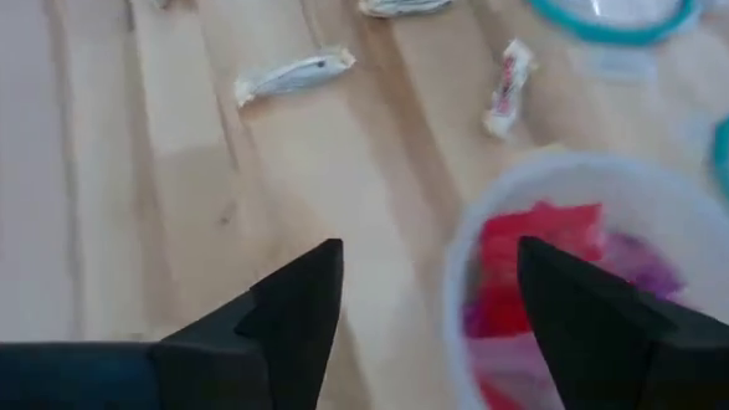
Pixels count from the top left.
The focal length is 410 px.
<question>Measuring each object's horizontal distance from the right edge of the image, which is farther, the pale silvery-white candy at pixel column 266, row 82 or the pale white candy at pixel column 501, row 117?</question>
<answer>the pale silvery-white candy</answer>
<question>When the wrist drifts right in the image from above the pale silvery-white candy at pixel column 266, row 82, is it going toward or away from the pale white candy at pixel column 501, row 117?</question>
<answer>toward</answer>
